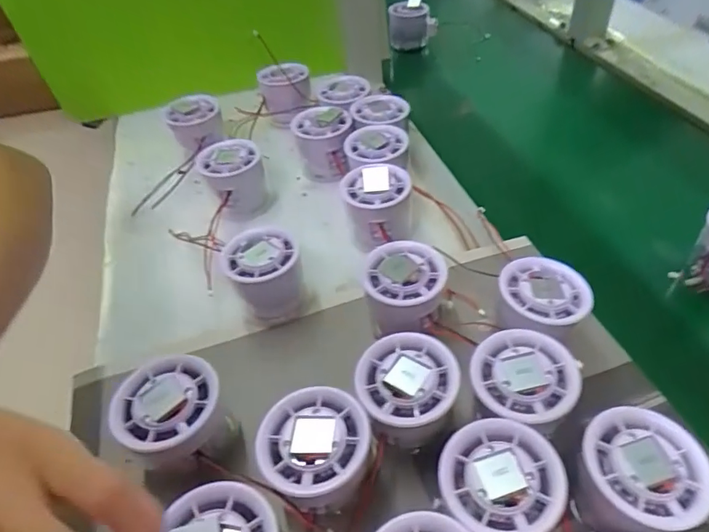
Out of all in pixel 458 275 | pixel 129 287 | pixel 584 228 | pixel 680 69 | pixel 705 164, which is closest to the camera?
pixel 458 275

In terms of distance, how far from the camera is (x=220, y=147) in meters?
0.45

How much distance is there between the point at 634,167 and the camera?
0.81 metres

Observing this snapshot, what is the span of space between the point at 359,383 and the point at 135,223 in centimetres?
31.6

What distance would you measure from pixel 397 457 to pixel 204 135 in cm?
37.3

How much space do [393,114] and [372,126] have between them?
2.9cm

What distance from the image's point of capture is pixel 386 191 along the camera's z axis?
15.50 inches

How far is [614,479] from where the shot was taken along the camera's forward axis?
8.81 inches

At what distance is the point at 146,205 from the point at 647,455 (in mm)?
447

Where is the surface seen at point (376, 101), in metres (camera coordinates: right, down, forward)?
(0.022, -0.164, 0.489)

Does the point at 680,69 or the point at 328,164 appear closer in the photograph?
the point at 328,164

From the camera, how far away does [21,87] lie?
1342 mm

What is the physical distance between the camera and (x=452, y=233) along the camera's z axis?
42.0 cm

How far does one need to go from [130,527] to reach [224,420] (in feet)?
0.56

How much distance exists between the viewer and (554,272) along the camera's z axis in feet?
1.04

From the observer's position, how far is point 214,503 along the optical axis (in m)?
0.24

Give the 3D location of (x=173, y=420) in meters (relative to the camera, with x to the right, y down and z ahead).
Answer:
(-0.096, 0.083, 0.274)

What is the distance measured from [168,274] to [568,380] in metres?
0.33

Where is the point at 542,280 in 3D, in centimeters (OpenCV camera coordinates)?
(12.2, 0.9, 31.1)

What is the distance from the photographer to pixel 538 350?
273 millimetres

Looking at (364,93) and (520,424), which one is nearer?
(520,424)

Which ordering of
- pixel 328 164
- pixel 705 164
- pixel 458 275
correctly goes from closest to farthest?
pixel 458 275
pixel 328 164
pixel 705 164

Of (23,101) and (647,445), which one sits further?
(23,101)
